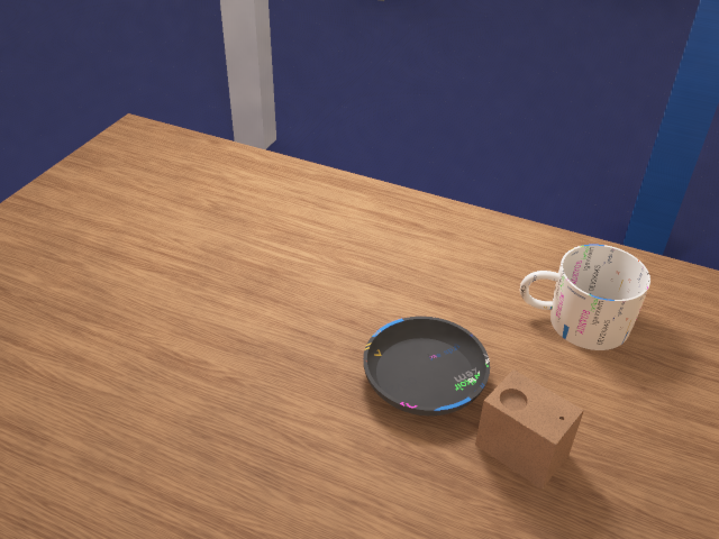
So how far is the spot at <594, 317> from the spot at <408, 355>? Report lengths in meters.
0.213
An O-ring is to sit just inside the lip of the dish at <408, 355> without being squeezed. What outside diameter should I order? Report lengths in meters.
0.130
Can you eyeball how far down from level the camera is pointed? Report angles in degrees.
41
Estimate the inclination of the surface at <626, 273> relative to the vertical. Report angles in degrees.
1
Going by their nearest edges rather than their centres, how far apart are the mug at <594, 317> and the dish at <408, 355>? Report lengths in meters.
0.087
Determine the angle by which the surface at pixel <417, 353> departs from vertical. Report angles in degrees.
90
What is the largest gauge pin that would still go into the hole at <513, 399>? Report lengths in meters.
0.027
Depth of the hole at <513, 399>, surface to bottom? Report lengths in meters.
0.007
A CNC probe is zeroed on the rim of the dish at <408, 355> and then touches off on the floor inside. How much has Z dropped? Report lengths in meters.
0.021
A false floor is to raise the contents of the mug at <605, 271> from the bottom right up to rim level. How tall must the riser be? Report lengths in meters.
0.074
